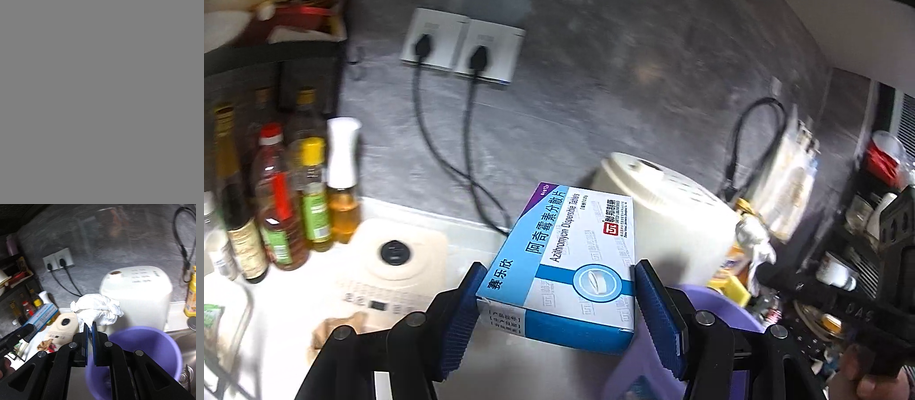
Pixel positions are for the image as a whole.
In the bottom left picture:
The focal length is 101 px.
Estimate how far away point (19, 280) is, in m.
0.450
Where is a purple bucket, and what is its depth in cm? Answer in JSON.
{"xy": [146, 344], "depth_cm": 21.4}
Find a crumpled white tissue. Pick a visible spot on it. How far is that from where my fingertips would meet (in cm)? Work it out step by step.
Where the fingertips would meet: at (89, 326), depth ≈ 12.9 cm
Crumpled white tissue: at (98, 308), depth ≈ 13.0 cm
Ahead = object depth - fingertip depth = 13.0 - 12.9 = 0.1 cm
Right of the fingertips ≈ 1.2 cm
Down from the fingertips ≈ -2.5 cm
Total distance = √(ahead² + right² + down²) = √(0.1² + 1.2² + (-2.5)²) = 2.8 cm
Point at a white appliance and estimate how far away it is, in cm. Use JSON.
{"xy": [136, 294], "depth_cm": 19.5}
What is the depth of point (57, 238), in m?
0.403
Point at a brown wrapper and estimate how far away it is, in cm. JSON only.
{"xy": [46, 344], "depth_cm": 42.9}
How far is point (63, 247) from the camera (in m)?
0.421
